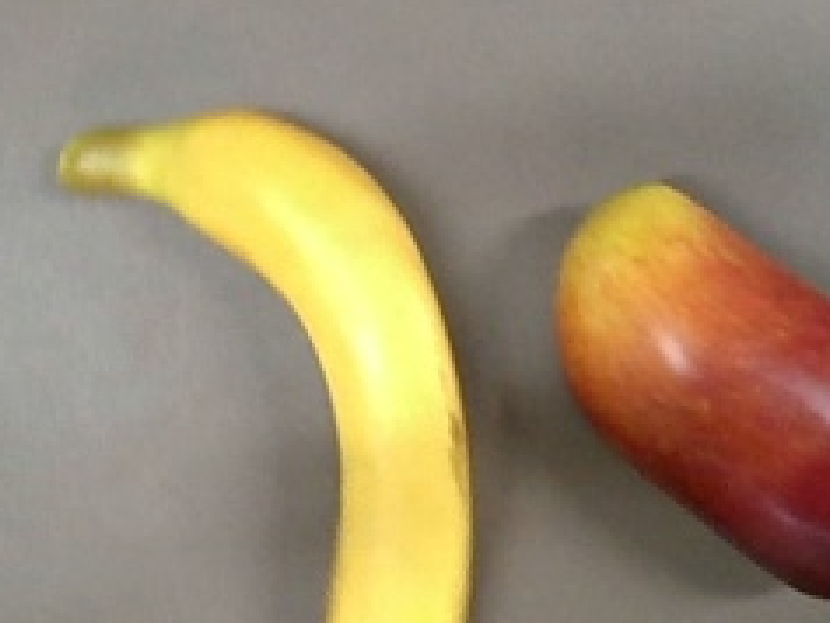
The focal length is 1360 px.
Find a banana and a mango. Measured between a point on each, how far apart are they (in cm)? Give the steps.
Banana: at (362, 386), depth ~ 33.6 cm
Mango: at (747, 393), depth ~ 32.2 cm
Offset in the image plane ~ 9.2 cm
Depth offset = 33.6 - 32.2 = 1.4 cm
Total distance = sqrt(offset in the image plane**2 + depth offset**2) = sqrt(9.2**2 + 1.4**2) = 9.3 cm
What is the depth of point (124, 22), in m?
0.369
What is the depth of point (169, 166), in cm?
34.8
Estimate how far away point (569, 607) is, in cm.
38.2
